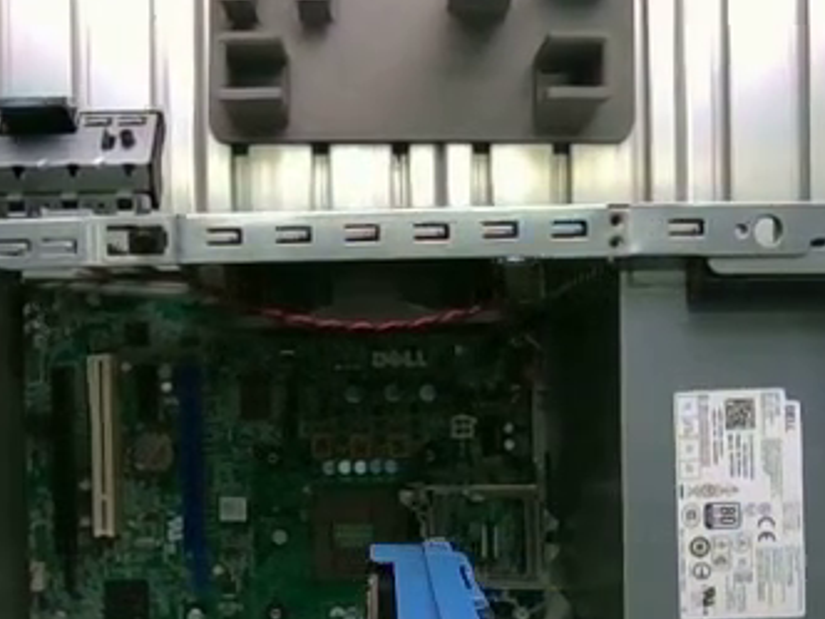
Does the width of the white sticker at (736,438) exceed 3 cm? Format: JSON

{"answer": true}

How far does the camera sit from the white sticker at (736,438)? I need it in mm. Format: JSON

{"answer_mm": 328}

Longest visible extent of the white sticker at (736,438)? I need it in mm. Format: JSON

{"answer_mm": 76}

